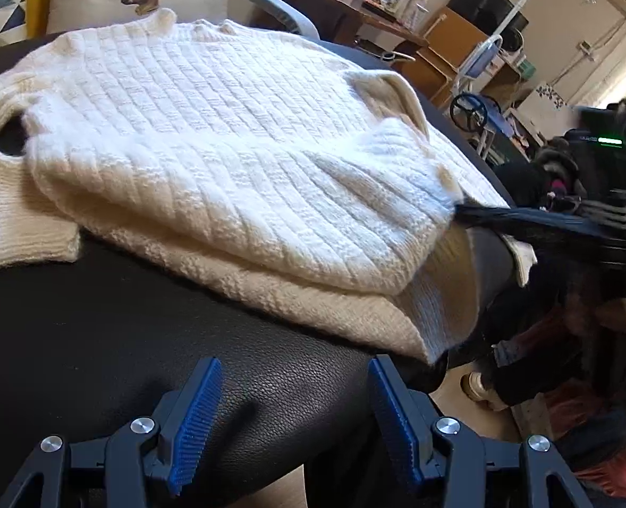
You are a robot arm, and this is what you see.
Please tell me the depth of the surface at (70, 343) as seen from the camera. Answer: about 12.3 centimeters
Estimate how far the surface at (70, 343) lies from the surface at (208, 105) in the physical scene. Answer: about 22.4 centimeters
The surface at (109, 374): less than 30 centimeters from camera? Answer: yes
